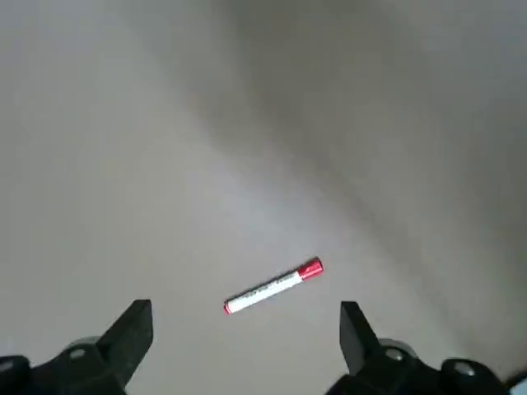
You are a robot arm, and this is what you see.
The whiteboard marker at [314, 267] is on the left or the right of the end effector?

Right.

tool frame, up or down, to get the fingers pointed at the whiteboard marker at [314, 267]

Down.

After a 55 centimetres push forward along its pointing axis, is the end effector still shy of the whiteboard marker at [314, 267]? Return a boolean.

False

